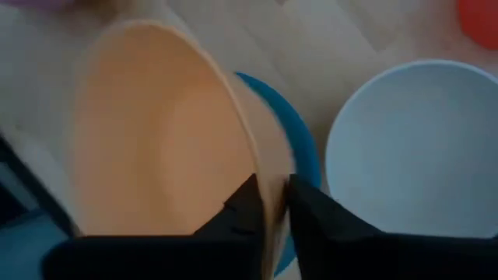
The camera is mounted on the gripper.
Taken left-right from the claw, the blue bowl seen at (299,137) is located 1.0 inches right.
Taken left-right from the claw, the white bowl seen at (412,159) is located 6.2 inches right.
Projected onto the approach axis, the distance from the fingertips to the blue bowl seen at (299,137) comes to 3.3 inches.
